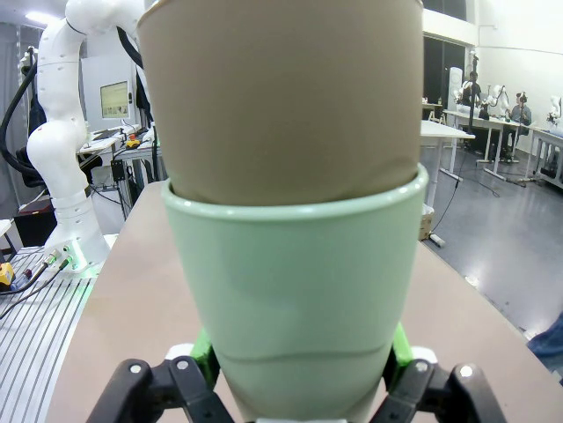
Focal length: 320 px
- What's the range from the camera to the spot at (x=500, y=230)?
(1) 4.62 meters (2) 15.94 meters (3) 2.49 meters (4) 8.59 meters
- 3
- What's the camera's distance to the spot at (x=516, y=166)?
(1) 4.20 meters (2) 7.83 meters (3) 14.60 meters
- 1
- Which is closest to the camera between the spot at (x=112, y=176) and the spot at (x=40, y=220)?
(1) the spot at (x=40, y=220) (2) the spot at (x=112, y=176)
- 1
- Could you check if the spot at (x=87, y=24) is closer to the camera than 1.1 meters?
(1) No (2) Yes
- 2
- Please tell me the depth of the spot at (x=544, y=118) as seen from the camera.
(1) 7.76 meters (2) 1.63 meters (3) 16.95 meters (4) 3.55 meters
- 4
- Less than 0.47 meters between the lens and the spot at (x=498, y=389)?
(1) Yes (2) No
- 1
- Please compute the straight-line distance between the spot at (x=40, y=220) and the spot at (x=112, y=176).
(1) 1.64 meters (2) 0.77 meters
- 2
